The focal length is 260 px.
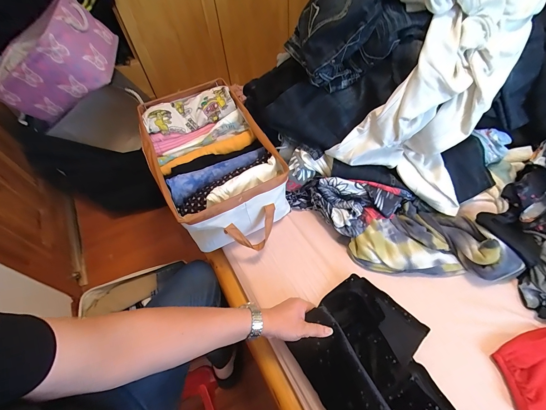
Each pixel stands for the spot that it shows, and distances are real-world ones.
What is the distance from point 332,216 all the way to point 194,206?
0.351 meters

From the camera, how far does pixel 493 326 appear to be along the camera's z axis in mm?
551

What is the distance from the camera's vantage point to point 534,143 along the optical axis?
2.328ft

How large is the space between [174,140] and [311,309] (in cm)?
60.4

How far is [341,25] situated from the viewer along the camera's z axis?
552 mm

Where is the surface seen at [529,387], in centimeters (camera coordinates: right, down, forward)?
(46.1, 32.9, 47.5)

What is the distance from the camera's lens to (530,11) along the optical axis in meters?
0.548

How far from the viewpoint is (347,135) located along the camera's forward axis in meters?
0.640

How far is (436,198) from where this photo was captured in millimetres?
655

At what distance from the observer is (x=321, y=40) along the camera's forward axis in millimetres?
577

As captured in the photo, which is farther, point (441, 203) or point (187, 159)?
point (187, 159)

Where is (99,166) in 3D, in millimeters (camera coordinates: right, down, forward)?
(-872, -195, 1329)

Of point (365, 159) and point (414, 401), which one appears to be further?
point (365, 159)

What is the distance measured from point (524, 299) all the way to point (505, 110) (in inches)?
17.36

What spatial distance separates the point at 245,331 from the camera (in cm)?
46.8

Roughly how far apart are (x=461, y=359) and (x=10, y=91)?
64.20 inches

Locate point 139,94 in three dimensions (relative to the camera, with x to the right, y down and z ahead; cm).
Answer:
(-62.1, -51.3, 122.4)

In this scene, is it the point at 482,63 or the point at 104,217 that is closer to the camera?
the point at 482,63

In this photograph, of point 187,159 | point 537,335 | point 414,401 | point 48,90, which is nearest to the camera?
point 414,401

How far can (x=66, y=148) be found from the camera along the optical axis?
1248 mm

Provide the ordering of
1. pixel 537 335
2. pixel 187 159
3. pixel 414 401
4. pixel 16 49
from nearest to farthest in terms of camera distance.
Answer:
1. pixel 414 401
2. pixel 537 335
3. pixel 187 159
4. pixel 16 49

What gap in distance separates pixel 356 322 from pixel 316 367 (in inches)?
5.05

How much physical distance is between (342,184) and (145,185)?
1137mm
